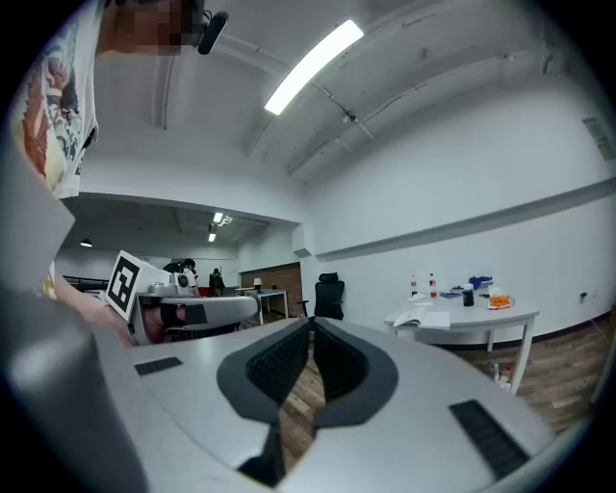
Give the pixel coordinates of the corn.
Corn not found

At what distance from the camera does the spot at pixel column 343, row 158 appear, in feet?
Around 7.9 ft

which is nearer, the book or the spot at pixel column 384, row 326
The book

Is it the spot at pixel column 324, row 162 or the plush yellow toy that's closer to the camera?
Not visible

